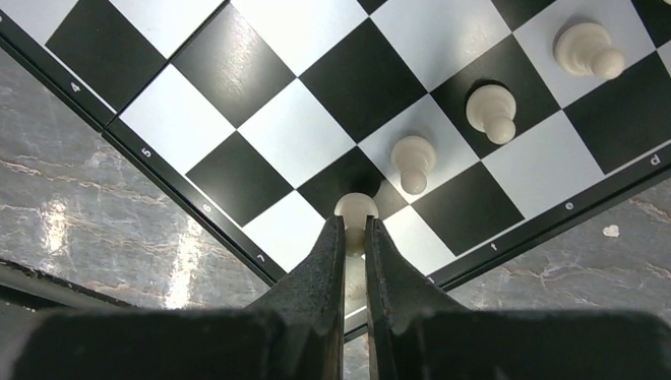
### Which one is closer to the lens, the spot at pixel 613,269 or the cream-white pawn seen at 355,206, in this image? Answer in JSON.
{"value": "cream-white pawn seen at 355,206"}

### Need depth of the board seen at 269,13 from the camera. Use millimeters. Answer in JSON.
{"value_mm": 139}

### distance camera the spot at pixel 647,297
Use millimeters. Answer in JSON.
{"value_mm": 194}

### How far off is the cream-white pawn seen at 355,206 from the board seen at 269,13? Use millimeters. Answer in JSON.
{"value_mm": 70}

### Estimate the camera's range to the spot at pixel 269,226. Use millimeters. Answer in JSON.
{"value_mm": 183}

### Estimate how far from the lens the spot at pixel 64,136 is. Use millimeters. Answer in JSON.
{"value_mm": 195}

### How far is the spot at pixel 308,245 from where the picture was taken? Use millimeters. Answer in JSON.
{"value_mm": 186}

